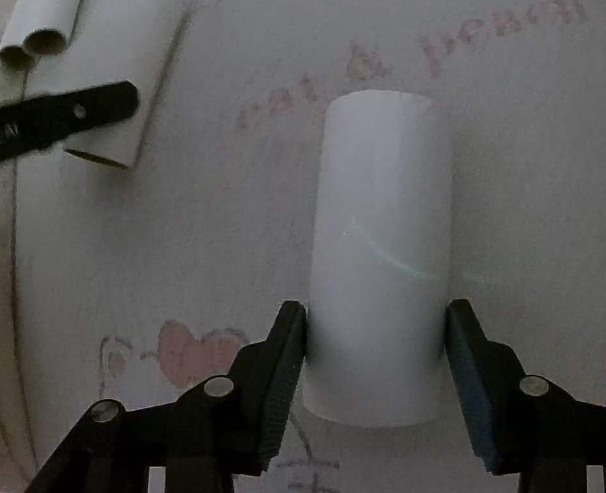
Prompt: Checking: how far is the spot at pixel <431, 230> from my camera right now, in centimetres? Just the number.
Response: 10.9

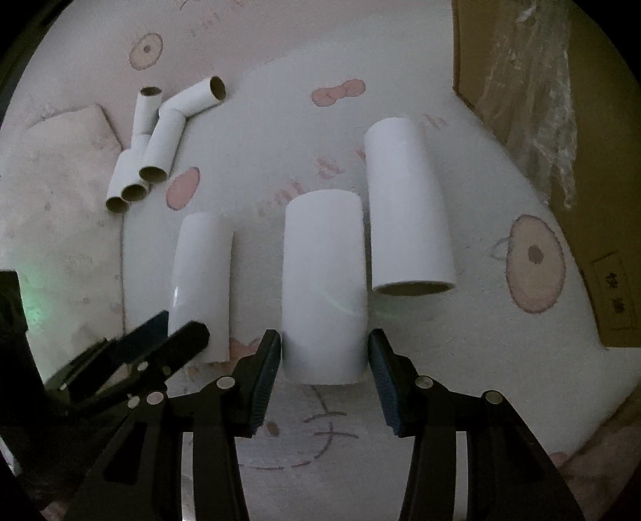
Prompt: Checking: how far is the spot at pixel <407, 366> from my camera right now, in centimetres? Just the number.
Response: 8.7

